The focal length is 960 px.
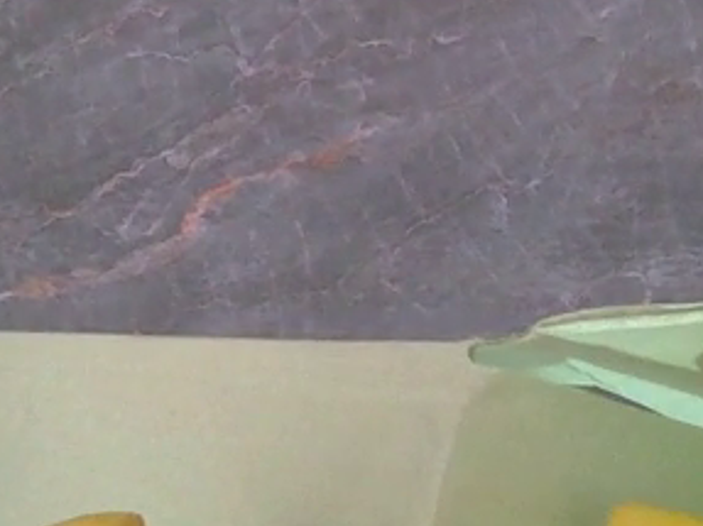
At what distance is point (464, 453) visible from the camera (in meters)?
0.098

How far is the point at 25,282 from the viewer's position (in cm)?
41.5

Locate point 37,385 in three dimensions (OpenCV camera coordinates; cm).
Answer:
(-5.6, 2.2, 17.5)

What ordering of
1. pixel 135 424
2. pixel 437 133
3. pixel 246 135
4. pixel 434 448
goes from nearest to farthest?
pixel 434 448 → pixel 135 424 → pixel 437 133 → pixel 246 135

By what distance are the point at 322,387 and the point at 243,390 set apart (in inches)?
0.63

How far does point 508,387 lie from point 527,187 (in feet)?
0.869

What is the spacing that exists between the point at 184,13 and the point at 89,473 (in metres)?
0.303

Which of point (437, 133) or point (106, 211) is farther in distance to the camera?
point (106, 211)

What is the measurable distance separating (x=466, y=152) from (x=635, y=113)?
6.4 centimetres

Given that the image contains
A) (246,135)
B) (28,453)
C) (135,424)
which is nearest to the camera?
(135,424)

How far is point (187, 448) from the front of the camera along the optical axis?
5.18 inches

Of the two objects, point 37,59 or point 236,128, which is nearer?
point 236,128

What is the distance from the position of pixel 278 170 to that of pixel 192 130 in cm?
4.4

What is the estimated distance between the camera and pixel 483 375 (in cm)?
10.1

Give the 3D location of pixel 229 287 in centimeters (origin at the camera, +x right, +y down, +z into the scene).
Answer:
(-4.9, 0.9, 38.7)

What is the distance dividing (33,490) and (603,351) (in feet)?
0.339

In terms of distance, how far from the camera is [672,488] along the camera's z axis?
0.359ft

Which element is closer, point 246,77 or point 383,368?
point 383,368

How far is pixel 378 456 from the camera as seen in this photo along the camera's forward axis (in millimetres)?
105

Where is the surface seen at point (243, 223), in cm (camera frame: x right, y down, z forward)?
(-4.4, -1.6, 39.0)

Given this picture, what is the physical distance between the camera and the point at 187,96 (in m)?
0.407

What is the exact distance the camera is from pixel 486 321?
35.4 cm

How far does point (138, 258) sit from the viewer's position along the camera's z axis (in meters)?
0.401
